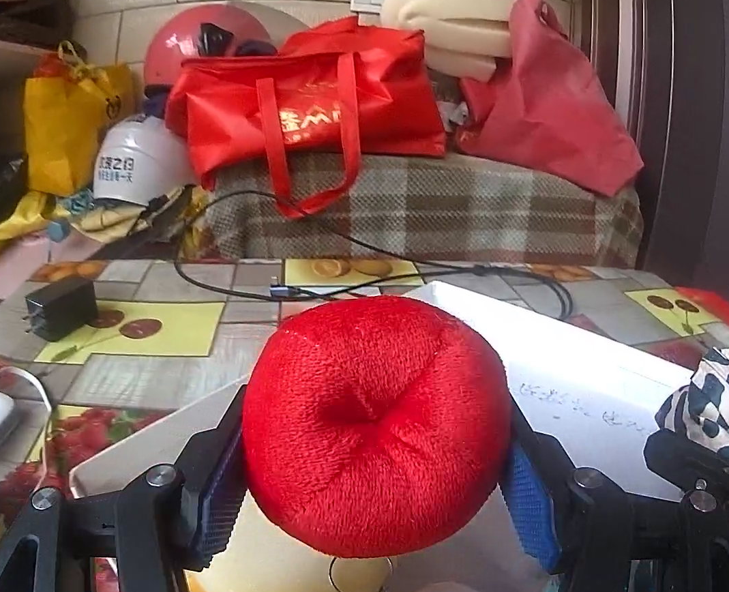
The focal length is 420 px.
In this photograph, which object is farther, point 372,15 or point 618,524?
point 372,15

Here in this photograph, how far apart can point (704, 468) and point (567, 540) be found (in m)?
0.099

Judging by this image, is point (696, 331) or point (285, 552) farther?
point (696, 331)

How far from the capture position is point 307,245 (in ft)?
2.003

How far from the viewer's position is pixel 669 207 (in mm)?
630

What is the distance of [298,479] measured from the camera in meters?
0.082

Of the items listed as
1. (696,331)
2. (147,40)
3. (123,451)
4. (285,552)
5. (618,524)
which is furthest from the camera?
(147,40)

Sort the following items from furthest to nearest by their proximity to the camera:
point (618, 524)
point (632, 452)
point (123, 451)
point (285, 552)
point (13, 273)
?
point (13, 273) → point (632, 452) → point (123, 451) → point (285, 552) → point (618, 524)

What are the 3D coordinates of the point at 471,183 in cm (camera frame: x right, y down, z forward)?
(16.0, -17.0, 60.0)

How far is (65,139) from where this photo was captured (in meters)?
0.550

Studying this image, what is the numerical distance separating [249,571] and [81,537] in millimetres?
69

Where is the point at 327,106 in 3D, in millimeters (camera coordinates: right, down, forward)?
(-50, -254, 521)

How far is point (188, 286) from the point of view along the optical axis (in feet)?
1.351

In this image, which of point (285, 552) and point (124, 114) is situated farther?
point (124, 114)

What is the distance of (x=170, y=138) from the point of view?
61.3 centimetres

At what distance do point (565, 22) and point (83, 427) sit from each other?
47.05 inches

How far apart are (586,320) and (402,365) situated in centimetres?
38.1

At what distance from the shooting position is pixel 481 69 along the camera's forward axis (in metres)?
0.654

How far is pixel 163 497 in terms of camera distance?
70 mm

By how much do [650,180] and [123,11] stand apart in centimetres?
117.9

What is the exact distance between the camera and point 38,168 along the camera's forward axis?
0.562 m

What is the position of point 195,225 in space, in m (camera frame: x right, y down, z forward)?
(-0.261, -0.108, 0.603)

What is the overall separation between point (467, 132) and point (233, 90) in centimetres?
40.8
